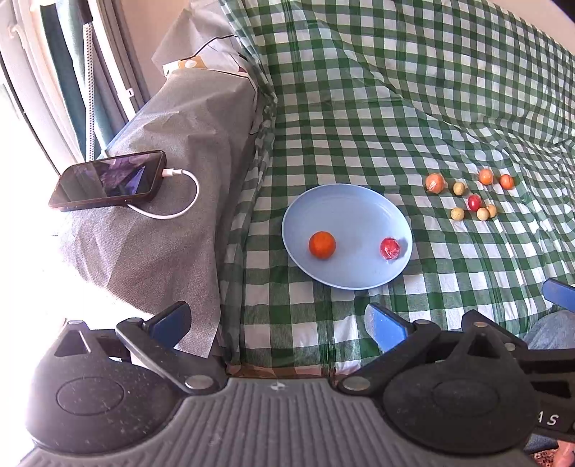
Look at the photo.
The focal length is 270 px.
Prompt: Could you work out the distance between the spot at [106, 139] and the spot at [453, 212]? Give it in cm. Just the number.
Response: 97.5

Prompt: Depth check: which is nearer the camera, the spot at [106, 139] or the spot at [452, 84]?
Response: spot at [452, 84]

Prompt: What distance separates the spot at [326, 195] from the camera? Give it in cm. Just the number.
Response: 44.5

Prompt: Range to the spot at [128, 33]? Give it in cm. Just the number.
Response: 64.1

